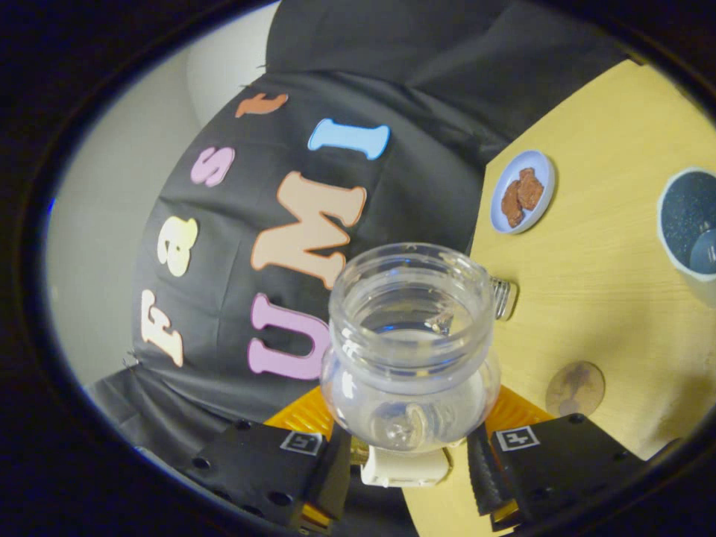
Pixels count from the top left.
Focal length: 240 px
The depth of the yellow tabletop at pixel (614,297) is 6 inches.
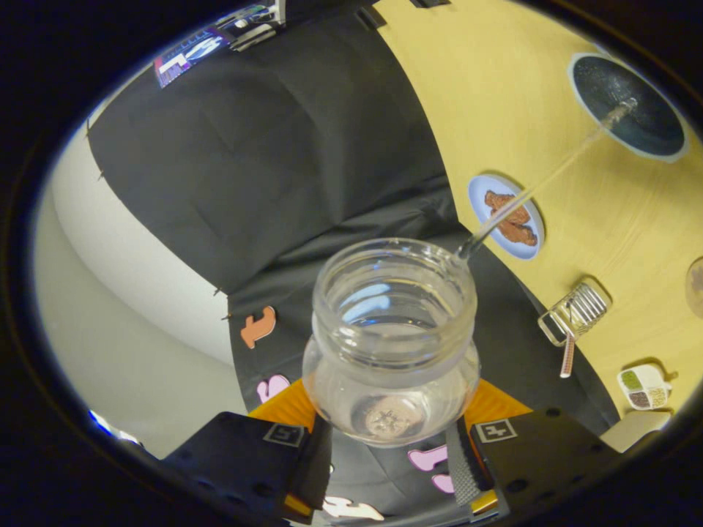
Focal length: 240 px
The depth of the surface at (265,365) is 41 inches.
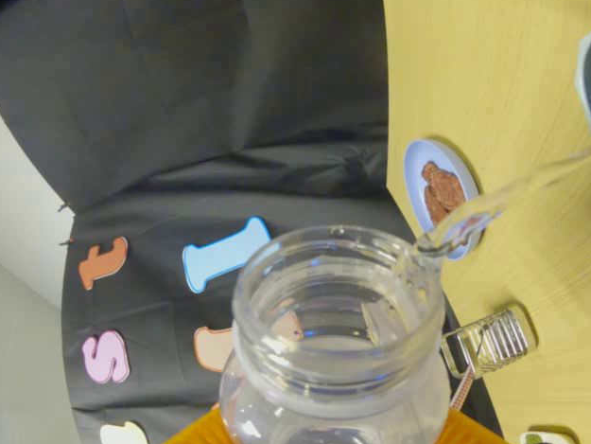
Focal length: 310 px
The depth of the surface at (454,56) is 12 inches.
